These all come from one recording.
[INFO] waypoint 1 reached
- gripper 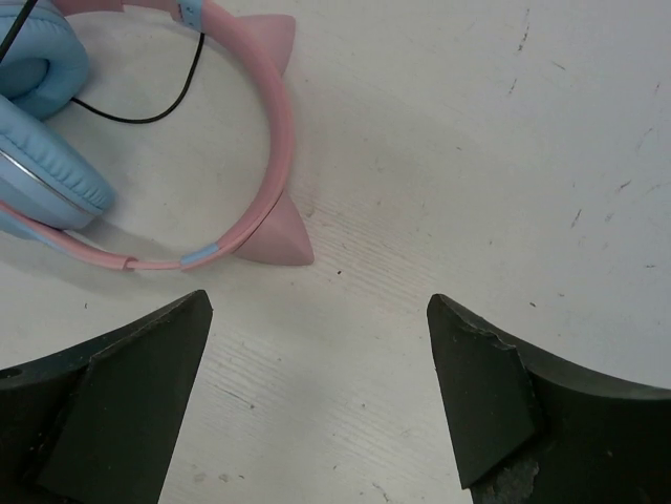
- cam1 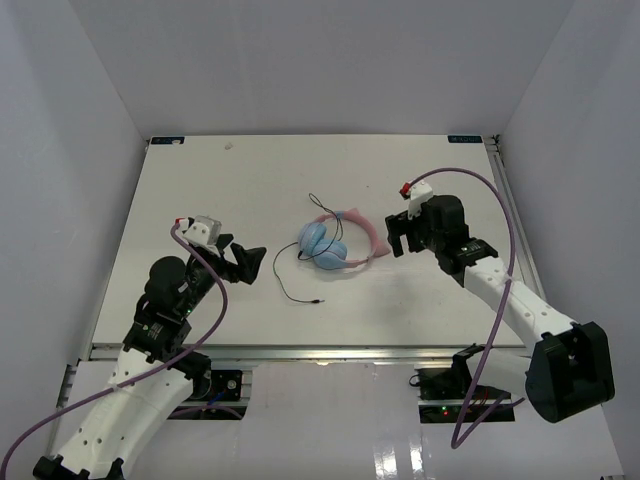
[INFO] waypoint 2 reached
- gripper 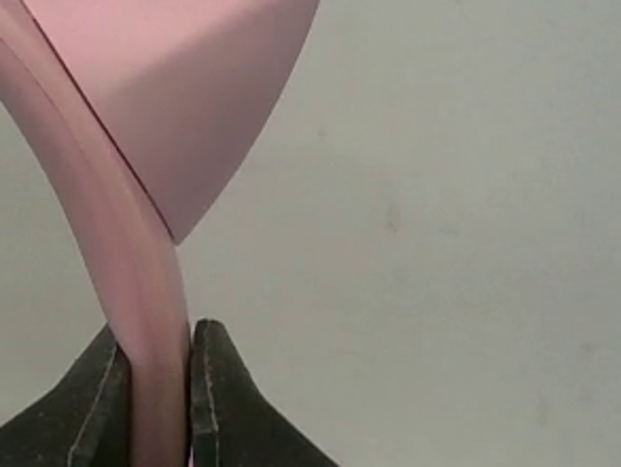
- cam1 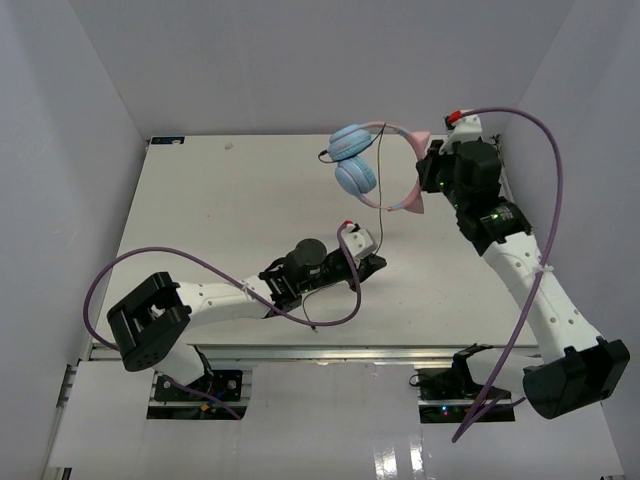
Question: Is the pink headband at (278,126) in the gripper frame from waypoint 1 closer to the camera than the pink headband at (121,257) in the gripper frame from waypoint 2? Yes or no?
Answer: No

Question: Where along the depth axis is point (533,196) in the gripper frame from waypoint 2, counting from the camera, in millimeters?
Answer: About 492 millimetres

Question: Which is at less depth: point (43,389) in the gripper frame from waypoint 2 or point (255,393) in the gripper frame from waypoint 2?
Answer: Point (255,393) in the gripper frame from waypoint 2

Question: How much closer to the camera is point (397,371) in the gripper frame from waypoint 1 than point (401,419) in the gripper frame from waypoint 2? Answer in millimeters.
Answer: 169 millimetres

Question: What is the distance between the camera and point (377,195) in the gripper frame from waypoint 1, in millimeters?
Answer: About 277 millimetres

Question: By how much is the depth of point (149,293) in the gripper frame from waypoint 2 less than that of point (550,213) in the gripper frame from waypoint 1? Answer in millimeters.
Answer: 160 millimetres

